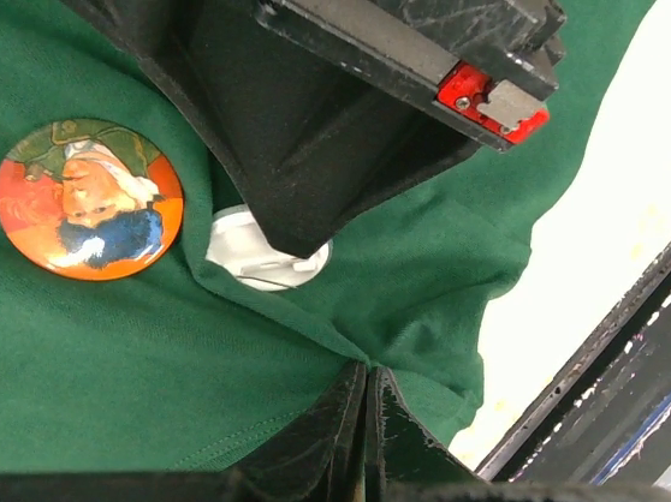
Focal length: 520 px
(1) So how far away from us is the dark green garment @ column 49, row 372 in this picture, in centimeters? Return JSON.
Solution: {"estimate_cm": 15.0}
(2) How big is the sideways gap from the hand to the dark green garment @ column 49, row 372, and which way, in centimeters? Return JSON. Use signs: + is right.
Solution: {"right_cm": -9.4}
